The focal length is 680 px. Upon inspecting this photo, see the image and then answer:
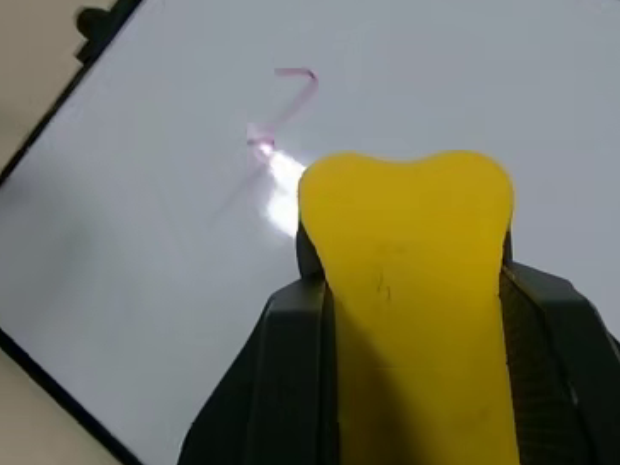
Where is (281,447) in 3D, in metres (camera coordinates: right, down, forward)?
(-0.003, 0.020, 0.063)

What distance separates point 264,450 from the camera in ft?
0.208

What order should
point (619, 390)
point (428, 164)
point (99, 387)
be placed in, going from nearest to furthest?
point (619, 390), point (428, 164), point (99, 387)

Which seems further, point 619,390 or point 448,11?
point 448,11

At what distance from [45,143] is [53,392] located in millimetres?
93

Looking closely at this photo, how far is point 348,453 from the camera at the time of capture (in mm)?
88

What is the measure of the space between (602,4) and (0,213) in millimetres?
218

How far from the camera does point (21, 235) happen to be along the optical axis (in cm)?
24.4

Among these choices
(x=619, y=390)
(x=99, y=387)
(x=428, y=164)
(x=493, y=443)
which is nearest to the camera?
(x=619, y=390)

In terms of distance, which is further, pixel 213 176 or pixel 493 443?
pixel 213 176

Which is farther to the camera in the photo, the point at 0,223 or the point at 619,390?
the point at 0,223

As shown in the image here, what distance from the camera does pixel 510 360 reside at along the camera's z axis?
90mm

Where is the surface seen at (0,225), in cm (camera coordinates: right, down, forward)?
(-11.2, -0.2, 24.9)

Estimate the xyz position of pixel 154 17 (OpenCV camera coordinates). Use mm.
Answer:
(-59, -82, 259)

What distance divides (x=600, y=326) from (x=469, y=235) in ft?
0.101

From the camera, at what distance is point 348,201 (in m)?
0.107

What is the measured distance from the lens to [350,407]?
91 millimetres

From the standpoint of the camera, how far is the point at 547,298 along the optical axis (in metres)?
0.082

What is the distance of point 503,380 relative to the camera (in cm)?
9.0

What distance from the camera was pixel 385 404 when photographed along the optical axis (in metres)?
0.090

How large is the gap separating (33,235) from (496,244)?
0.620ft

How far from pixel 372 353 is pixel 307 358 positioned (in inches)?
0.84
